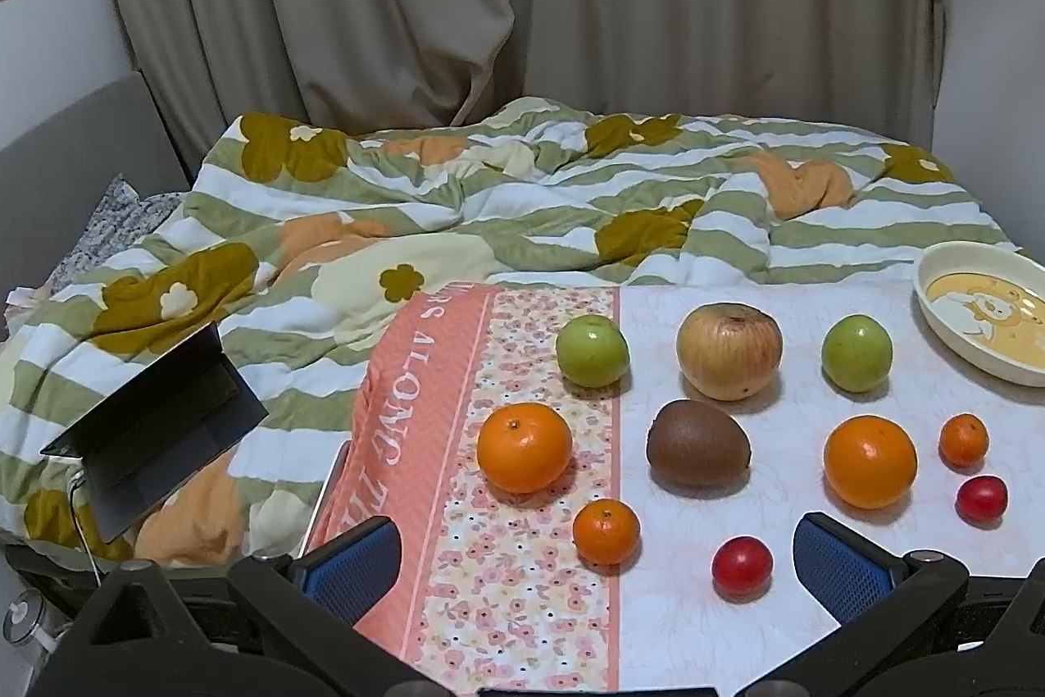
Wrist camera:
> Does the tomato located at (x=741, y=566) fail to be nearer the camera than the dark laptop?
No.
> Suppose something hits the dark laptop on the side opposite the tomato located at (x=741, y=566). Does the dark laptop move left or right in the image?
Right.
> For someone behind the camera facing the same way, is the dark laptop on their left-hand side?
Yes.
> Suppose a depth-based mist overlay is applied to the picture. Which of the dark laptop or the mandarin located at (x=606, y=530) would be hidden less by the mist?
The mandarin.
